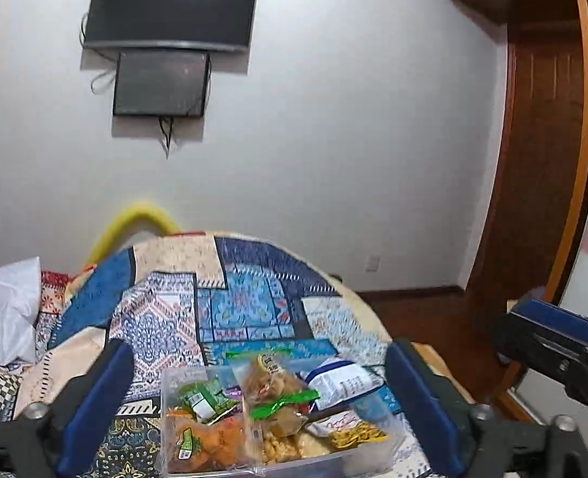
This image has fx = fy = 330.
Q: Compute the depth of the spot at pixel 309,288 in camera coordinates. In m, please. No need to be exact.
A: 0.77
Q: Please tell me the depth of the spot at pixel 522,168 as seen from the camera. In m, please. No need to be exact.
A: 1.70
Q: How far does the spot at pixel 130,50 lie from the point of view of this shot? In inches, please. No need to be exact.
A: 43
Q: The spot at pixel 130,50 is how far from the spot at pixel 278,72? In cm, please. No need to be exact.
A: 66
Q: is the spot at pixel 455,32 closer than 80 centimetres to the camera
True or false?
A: false
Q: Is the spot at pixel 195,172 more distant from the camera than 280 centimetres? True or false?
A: false
